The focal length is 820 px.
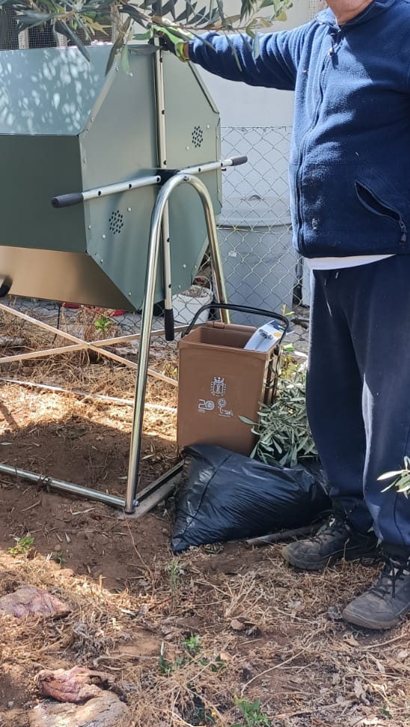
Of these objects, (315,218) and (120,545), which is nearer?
(315,218)

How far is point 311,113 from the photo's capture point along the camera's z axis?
101 inches

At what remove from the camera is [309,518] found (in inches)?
122

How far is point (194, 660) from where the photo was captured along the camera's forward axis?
238 centimetres

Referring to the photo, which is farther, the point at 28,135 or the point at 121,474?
the point at 121,474

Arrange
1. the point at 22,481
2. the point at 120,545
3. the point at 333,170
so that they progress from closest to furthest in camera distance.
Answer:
the point at 333,170 → the point at 120,545 → the point at 22,481

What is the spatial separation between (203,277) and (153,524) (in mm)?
3084

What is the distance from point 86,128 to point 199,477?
4.34 feet

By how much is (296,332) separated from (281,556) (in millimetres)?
2877

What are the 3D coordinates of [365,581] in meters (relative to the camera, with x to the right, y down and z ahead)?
(0.54, 0.73, 2.82)

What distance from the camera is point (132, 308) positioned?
314 cm

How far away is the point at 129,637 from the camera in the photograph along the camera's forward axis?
253 cm

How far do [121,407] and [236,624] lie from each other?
6.71 ft

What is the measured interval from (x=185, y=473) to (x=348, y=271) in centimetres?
110

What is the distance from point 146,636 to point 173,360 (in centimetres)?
255

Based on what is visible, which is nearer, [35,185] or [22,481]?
[35,185]

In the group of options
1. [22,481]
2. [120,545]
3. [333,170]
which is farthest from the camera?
[22,481]

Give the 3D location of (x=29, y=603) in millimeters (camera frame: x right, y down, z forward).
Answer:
(-560, 762, 2639)

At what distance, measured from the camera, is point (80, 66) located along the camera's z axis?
9.17 ft

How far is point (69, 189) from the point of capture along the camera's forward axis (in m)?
2.74

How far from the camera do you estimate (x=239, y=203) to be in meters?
5.86

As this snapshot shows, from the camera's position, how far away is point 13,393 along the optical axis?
4.63 metres

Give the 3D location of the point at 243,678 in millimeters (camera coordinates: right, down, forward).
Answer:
(106, 875, 2348)
